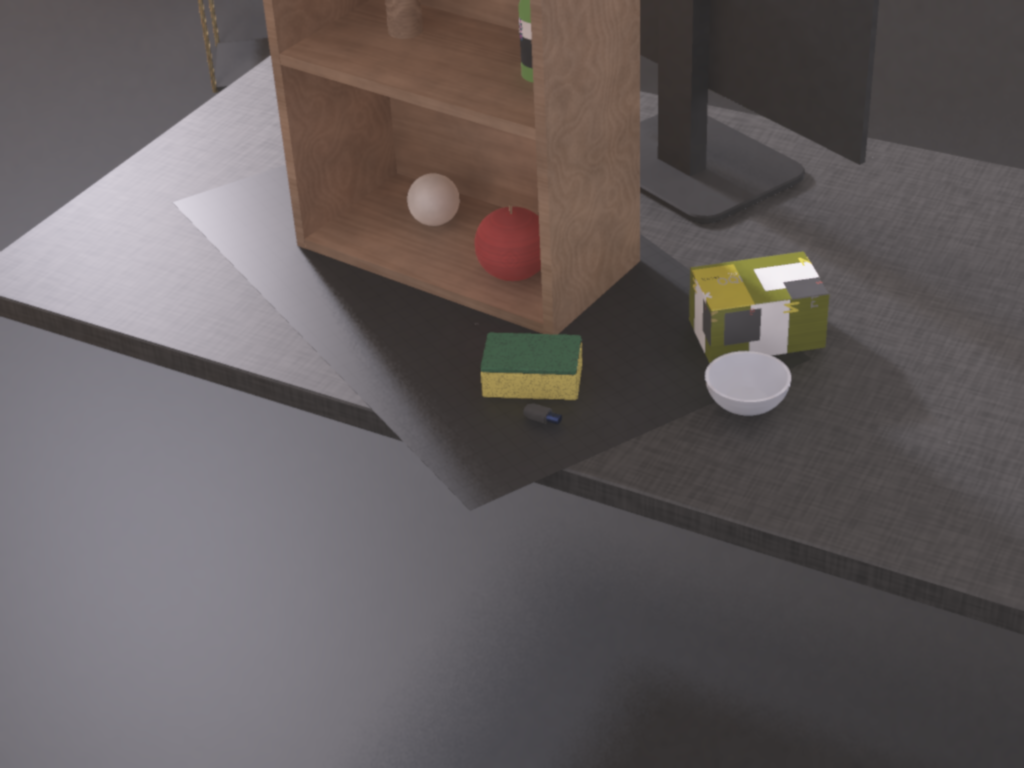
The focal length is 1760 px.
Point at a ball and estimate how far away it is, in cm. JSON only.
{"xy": [433, 199], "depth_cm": 189.0}
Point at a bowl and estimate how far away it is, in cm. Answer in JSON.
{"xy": [747, 382], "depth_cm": 168.4}
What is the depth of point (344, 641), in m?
2.320
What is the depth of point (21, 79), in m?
3.693
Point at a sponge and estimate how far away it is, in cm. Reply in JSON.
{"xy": [531, 366], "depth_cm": 167.1}
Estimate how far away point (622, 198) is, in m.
1.798
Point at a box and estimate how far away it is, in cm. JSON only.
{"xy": [759, 306], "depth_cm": 168.9}
